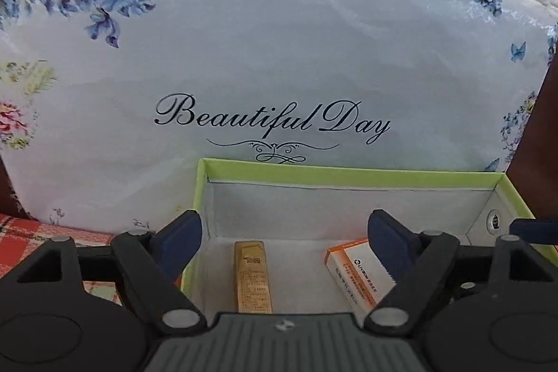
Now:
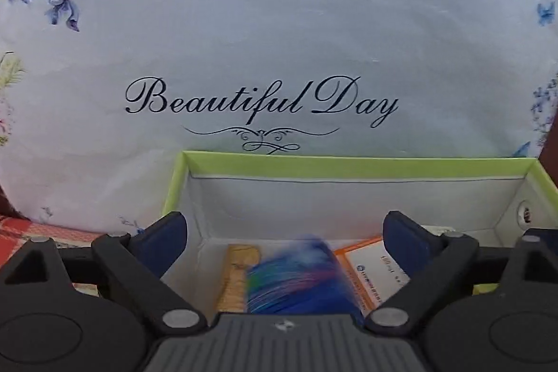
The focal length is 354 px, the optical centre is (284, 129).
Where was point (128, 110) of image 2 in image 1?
[156, 121]
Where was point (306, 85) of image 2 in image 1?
[316, 107]
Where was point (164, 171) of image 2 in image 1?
[183, 177]
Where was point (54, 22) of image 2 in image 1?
[93, 37]
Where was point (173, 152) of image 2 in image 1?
[193, 160]
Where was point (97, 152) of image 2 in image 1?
[120, 158]
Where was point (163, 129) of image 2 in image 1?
[187, 140]
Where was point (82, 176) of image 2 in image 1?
[102, 179]
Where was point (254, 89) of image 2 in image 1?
[273, 108]
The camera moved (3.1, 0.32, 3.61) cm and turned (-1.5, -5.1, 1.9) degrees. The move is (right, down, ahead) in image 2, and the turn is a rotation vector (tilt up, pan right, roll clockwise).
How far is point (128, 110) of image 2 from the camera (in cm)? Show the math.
Same point in image 1: (156, 121)
Lens distortion: too large to triangulate
Estimated depth ~ 21.2 cm
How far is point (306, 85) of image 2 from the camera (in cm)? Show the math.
Same point in image 1: (316, 107)
Lens distortion: small
Without the rotation = (316, 107) rotated by (1.5, 5.1, -1.9) degrees = (347, 96)
Disparity in x = 347 - 306 = 41 px
Pixels from centre = 347 - 284 = 63 px
Depth = (focal length * move right - pixels from centre * move ahead) / disparity = (354 * 3.1 - 63 * 3.61) / 41 = (1097.4 - 227.43) / 41 = 869.97 / 41 = 21.2 cm
